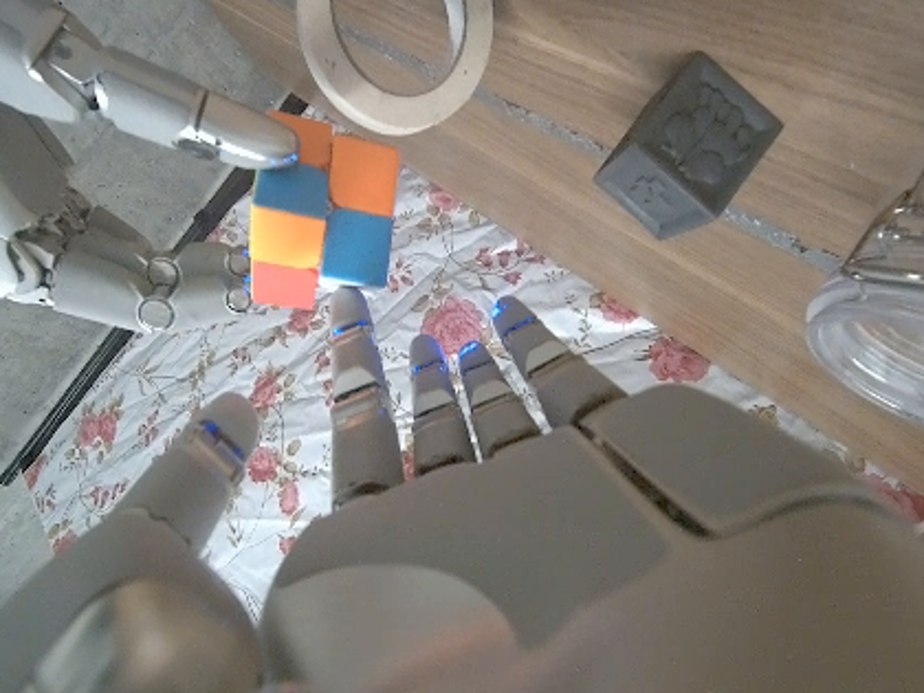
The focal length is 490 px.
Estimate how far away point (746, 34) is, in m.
0.215
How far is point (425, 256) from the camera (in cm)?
70.3
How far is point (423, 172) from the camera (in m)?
0.711
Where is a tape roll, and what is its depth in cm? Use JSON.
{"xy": [397, 115], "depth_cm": 29.0}
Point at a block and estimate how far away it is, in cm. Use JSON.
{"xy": [705, 130], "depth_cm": 23.7}
